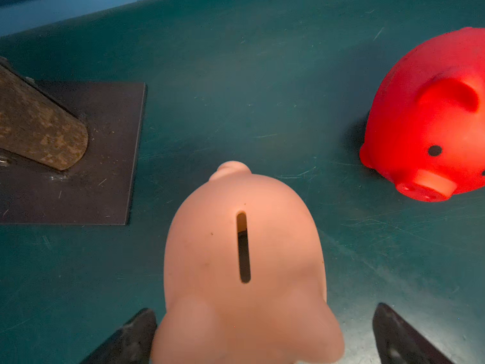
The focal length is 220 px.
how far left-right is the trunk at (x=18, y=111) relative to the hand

16.8 centimeters to the left

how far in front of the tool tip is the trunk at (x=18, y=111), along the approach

9.0 centimeters

